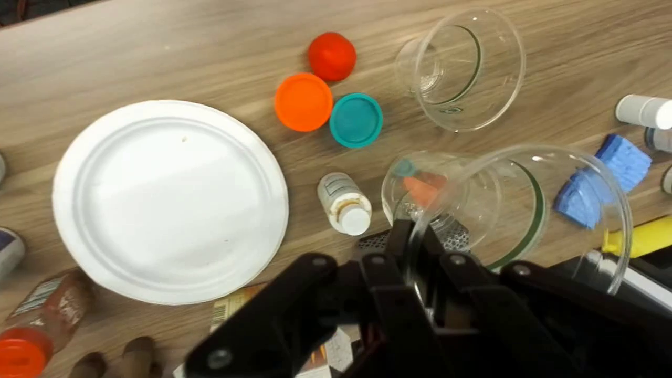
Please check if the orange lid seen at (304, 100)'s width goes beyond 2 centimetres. yes
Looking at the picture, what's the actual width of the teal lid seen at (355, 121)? about 4.9 centimetres
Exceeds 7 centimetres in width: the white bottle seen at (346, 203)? no
